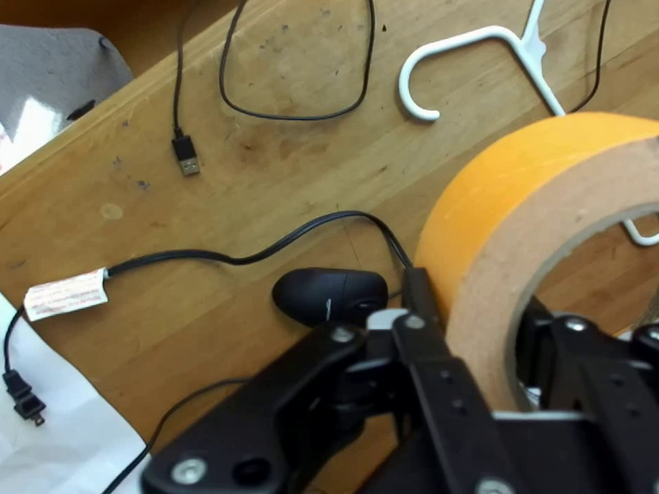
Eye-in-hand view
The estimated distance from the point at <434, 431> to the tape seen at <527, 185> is 3 inches.
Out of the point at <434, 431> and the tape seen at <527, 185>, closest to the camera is the point at <434, 431>.
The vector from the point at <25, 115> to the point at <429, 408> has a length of 50 inches.
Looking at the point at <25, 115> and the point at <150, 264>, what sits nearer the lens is the point at <150, 264>.
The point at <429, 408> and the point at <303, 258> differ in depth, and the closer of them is the point at <429, 408>.
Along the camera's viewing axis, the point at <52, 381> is 19 inches out.
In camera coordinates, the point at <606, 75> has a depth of 17 inches.
